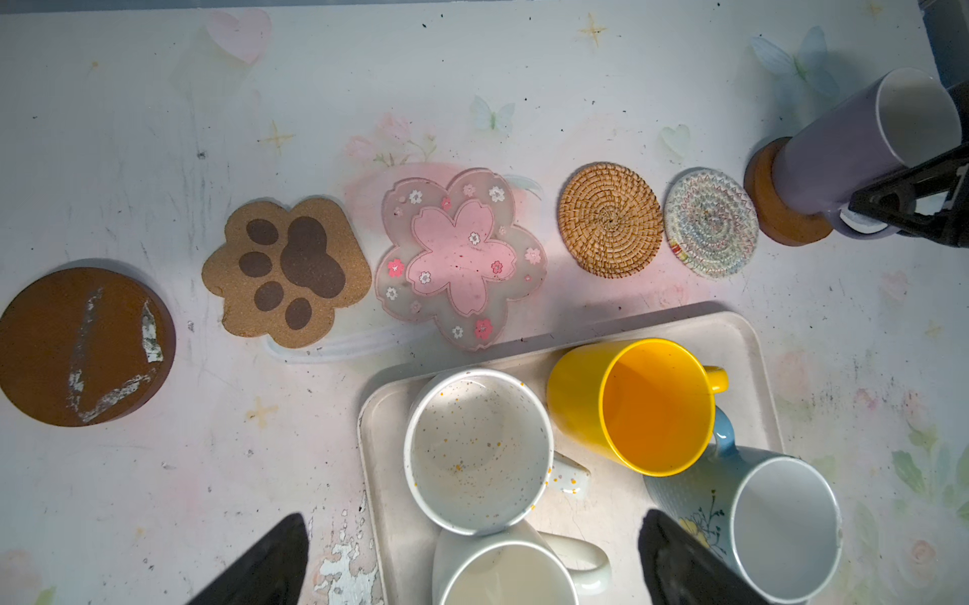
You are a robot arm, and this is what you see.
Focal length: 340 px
Operator: In cm, what are the coordinates of the scratched brown disc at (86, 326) in a camera-aligned frame (x right, y down, z forward) whose origin is the gripper's fingertip point?
Robot: (-28.4, -4.7, 15.2)
Operator: What is the position of the lavender mug in cm, measured from the camera along the axes x right, y down, z forward?
Robot: (31.2, -14.1, 27.3)
